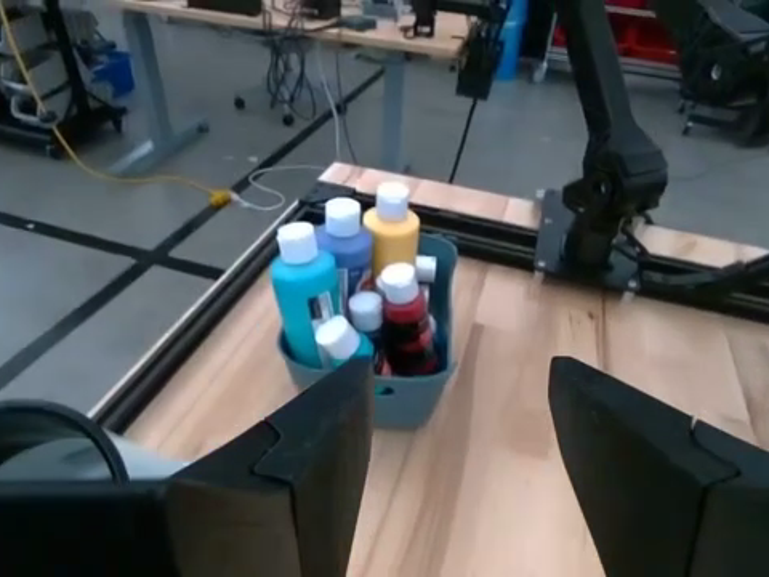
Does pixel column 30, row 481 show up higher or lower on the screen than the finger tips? Pixel column 30, row 481 is lower in the shot.
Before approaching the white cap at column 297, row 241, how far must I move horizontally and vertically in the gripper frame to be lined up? Move 9.8 cm to the left and 3.7 cm down.
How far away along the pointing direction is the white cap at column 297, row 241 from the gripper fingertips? 26.7 cm.
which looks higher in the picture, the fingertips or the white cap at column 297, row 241 The white cap at column 297, row 241 is higher in the picture.
